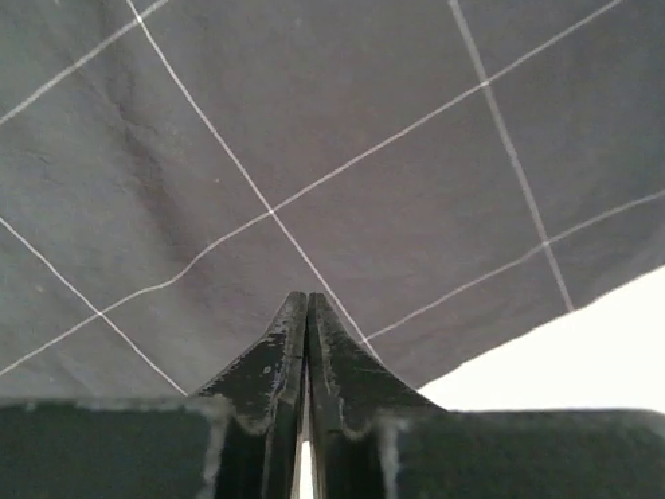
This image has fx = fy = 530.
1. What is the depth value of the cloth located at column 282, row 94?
Approx. 198mm
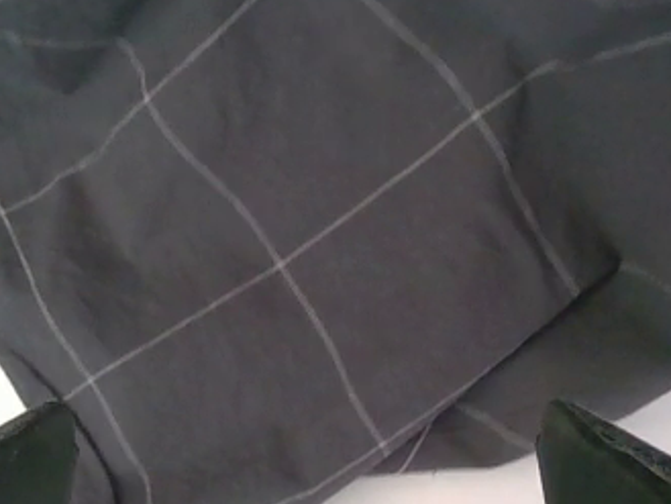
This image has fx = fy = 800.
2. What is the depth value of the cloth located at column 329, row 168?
Approx. 337mm
